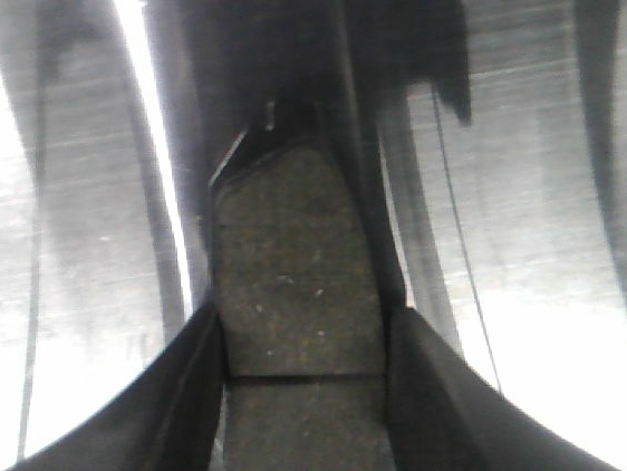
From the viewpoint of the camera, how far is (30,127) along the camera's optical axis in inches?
4.68

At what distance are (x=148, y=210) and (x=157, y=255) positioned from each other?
1.1cm

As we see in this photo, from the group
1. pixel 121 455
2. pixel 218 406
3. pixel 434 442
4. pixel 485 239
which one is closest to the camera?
pixel 121 455

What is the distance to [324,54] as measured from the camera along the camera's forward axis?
117mm

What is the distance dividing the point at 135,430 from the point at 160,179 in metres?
0.06

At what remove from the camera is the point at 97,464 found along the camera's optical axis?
0.07 metres

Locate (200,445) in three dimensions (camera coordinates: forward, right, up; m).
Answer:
(0.093, -0.019, -0.034)

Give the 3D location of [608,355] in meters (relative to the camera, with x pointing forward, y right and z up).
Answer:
(0.142, 0.074, -0.030)

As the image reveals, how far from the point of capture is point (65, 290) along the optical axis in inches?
5.14

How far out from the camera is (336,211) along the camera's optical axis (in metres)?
0.11

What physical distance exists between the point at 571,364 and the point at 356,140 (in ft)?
0.26

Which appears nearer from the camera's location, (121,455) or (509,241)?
(121,455)

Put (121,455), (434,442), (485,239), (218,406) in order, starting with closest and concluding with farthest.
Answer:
1. (121,455)
2. (434,442)
3. (218,406)
4. (485,239)

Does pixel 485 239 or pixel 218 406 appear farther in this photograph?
pixel 485 239

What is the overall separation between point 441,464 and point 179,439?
1.52 inches

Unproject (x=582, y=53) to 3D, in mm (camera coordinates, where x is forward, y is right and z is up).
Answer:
(119, 58, 40)

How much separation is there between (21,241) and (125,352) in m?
0.04

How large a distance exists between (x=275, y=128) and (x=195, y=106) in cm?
1.8

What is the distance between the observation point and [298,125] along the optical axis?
0.399ft

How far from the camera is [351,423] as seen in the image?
0.12m

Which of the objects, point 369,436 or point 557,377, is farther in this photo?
point 557,377

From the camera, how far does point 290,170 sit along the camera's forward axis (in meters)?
0.11

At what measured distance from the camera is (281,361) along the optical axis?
0.381ft
